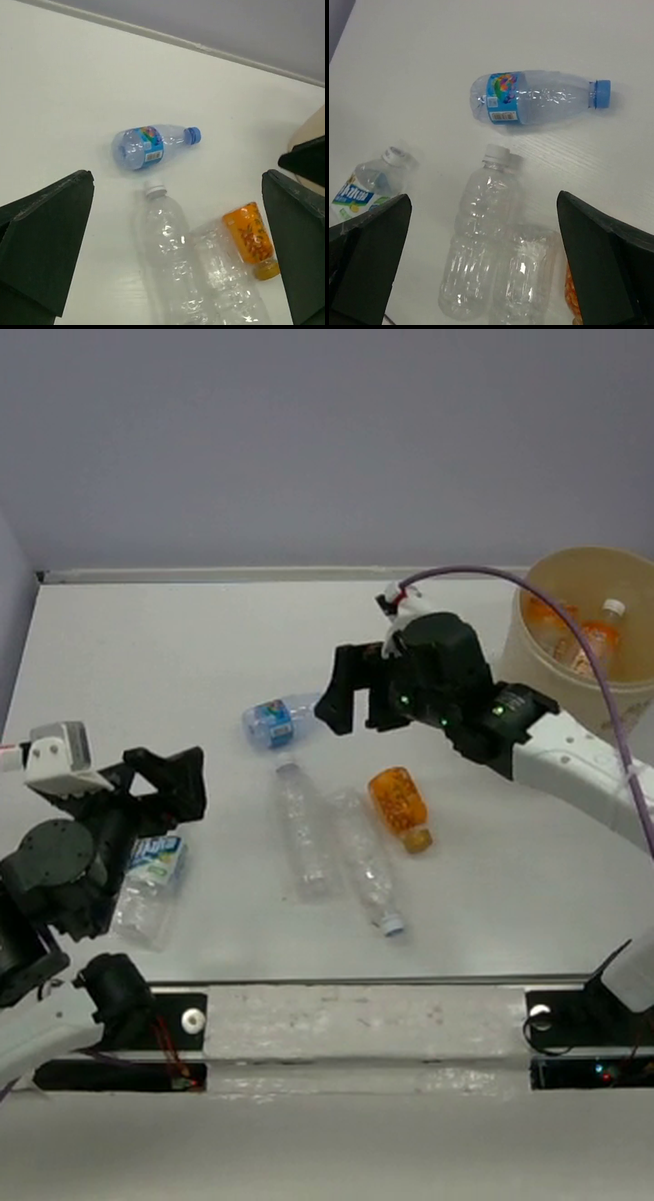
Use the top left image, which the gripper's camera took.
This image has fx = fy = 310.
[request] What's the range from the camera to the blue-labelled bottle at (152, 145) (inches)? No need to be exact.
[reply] About 19 inches from the camera.
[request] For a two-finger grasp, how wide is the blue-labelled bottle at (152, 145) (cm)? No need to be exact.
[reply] Around 6 centimeters, I'd say.
